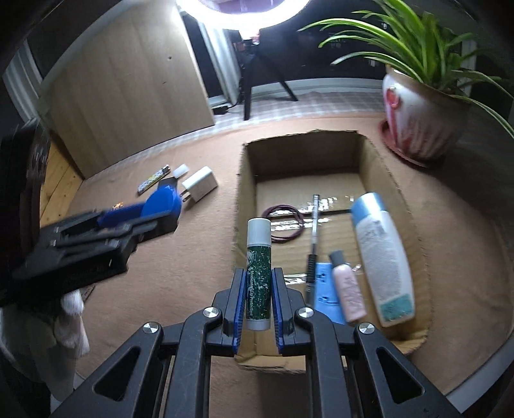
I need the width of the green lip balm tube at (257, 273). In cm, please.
About 1.5 centimetres
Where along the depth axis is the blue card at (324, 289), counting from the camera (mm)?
About 186 millimetres
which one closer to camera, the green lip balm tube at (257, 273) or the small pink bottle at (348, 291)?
The green lip balm tube
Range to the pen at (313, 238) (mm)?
About 224 millimetres
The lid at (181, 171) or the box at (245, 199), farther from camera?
The lid
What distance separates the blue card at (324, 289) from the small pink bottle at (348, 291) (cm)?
About 2.8 centimetres
